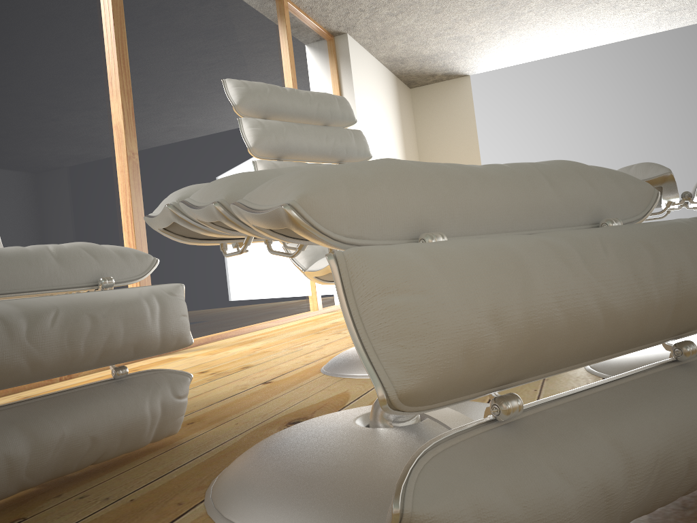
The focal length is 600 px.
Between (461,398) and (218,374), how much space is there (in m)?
1.61

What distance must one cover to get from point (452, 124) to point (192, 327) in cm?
500

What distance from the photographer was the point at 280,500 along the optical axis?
0.70 metres

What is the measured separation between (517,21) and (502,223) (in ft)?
18.5

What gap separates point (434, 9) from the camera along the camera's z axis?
17.1 feet

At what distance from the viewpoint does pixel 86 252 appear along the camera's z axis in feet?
3.55

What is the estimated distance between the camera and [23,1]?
2.37m

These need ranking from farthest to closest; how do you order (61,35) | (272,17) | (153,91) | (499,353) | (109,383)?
(272,17) → (153,91) → (61,35) → (109,383) → (499,353)

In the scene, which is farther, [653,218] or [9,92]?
[9,92]

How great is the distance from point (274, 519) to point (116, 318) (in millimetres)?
465

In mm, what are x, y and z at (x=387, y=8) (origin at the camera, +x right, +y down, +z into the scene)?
(329, -1974, 5073)

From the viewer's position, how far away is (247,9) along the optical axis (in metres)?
4.09

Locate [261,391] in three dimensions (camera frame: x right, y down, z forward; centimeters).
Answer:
(-23, 39, 158)

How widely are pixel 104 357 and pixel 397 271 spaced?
2.32ft

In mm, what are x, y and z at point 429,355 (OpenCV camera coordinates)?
(56, 78, 416)

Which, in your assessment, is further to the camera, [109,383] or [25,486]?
[109,383]

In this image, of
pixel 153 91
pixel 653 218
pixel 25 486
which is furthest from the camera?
pixel 153 91

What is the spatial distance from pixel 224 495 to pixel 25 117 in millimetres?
2046

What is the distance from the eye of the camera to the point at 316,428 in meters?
0.89

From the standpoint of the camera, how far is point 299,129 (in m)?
2.04

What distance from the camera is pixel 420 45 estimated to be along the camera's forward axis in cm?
603

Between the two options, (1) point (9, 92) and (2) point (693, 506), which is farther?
(1) point (9, 92)

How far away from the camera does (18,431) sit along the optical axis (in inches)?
34.1
